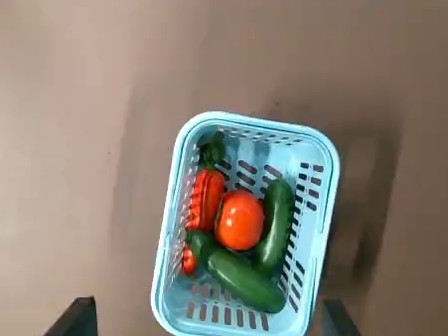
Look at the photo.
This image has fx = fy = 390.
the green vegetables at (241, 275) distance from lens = 0.531 m
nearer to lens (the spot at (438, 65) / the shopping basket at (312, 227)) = The shopping basket at (312, 227)
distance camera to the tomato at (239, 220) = 0.534 m
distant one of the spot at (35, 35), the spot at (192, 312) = The spot at (35, 35)
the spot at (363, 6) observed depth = 0.591 m
